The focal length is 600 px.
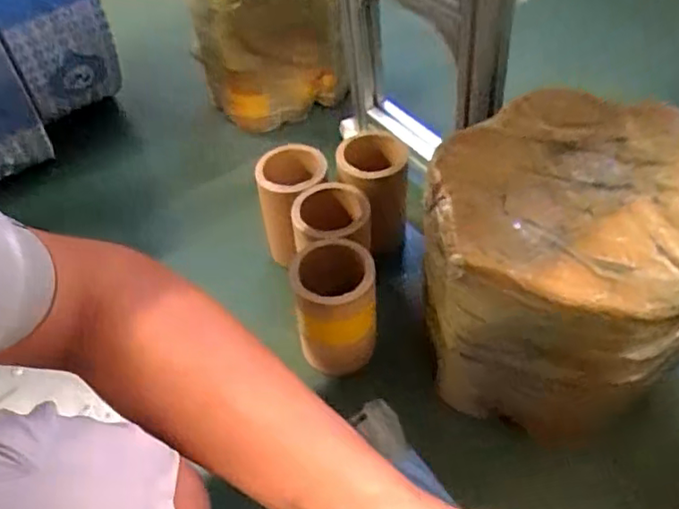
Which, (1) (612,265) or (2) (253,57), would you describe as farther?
(2) (253,57)

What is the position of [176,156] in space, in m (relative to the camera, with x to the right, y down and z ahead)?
(-0.336, -0.202, 1.221)

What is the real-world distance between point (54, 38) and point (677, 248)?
91.8 cm

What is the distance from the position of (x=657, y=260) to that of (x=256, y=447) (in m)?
0.376

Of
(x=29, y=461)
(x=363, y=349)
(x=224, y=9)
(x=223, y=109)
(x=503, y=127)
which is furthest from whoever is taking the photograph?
(x=223, y=109)

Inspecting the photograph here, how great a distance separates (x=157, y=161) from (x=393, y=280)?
0.619m

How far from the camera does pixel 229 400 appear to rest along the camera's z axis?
318 millimetres

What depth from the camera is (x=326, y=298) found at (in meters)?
0.646

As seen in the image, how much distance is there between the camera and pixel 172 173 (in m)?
1.234

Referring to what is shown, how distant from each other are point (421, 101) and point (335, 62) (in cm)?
22.1

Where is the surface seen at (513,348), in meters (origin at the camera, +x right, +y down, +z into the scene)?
(0.166, 0.091, 0.586)

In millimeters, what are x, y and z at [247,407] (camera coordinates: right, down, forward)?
(-50, 83, 318)

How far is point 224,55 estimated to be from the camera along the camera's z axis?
104.4 cm

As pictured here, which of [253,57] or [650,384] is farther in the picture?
[253,57]

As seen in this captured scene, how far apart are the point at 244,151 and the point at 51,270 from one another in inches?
32.11

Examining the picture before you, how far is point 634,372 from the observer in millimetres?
545

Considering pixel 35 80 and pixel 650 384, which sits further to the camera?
pixel 35 80

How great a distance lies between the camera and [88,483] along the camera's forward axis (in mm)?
260

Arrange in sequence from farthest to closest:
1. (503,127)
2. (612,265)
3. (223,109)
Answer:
1. (223,109)
2. (503,127)
3. (612,265)

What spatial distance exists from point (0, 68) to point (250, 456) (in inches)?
28.85

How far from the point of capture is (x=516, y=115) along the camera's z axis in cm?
64.6

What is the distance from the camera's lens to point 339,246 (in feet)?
2.269

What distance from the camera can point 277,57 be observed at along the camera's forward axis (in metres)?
1.026
